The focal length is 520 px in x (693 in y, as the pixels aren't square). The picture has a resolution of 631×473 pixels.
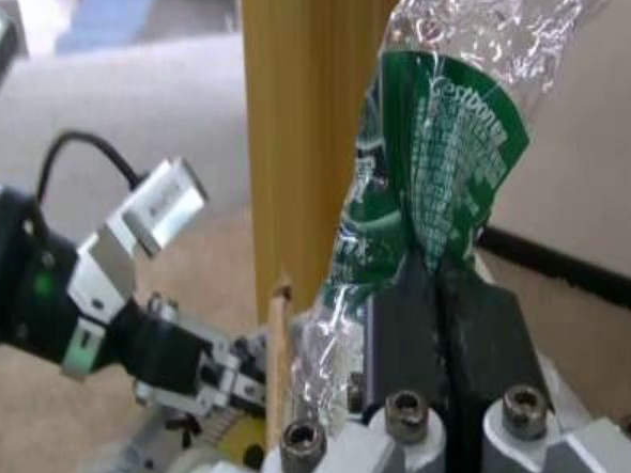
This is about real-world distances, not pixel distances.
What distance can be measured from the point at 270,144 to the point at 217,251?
0.600 m

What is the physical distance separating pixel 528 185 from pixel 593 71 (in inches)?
8.64

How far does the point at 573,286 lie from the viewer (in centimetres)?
105.0

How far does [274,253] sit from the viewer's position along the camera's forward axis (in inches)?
27.38

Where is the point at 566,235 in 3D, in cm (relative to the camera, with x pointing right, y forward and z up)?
(53.6, 105.0, 0.3)

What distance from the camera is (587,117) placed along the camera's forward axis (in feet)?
3.202

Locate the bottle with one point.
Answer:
(453, 141)

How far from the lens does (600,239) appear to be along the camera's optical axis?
3.287 feet

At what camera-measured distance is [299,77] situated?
667mm

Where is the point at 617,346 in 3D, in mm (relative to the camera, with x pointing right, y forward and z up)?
(563, 893, -153)

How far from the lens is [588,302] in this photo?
100.0 cm

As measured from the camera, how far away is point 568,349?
89.1cm

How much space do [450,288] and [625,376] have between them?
881 millimetres

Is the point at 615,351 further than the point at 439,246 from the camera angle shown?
Yes

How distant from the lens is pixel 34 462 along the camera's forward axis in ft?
2.425

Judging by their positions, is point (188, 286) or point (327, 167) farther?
point (188, 286)

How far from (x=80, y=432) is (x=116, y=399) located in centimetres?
6.7
